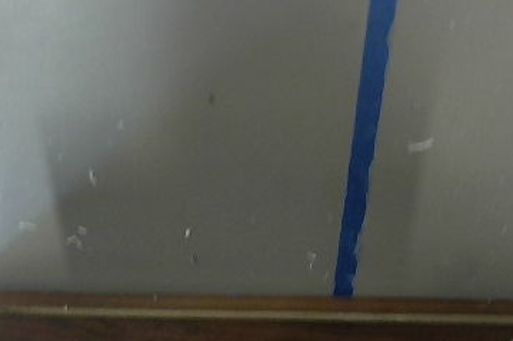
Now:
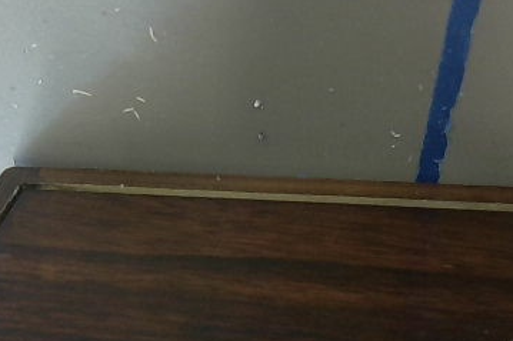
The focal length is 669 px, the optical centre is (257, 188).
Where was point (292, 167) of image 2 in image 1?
[221, 286]
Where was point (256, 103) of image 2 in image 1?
[187, 232]
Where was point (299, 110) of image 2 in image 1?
[225, 238]
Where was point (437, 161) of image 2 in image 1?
[350, 278]
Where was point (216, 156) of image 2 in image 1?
[152, 277]
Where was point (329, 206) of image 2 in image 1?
[255, 321]
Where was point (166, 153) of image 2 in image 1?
[107, 276]
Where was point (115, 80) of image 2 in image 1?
[58, 215]
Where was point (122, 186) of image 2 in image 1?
[66, 308]
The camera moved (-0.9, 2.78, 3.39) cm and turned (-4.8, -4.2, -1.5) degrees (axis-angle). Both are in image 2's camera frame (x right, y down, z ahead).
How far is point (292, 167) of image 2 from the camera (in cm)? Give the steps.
Match in image 1: (221, 286)
Lens distortion: small
With the camera's turn undone = (221, 286) rotated by (4.8, 4.2, 1.5) degrees = (268, 229)
Shift in y = 229 - 167 = 62 px
Pixels from centre = 229 - 188 = 41 px
Depth = (focal length × move down - pixels from centre × move ahead) / shift = (669 × 2.78 - 41 × 3.39) / 62 = (1859.82 - 138.99) / 62 = 1720.83 / 62 = 27.8 cm
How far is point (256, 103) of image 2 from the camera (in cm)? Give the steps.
Match in image 1: (187, 232)
Lens distortion: small
With the camera's turn undone = (187, 232) rotated by (4.8, 4.2, 1.5) degrees = (236, 175)
Shift in y = 175 - 103 = 72 px
Pixels from centre = 175 - 188 = -13 px
Depth = (focal length × move down - pixels from centre × move ahead) / shift = (669 × 2.78 - (-13) × 3.39) / 72 = (1859.82 - (-44.07)) / 72 = 1903.89 / 72 = 26.4 cm
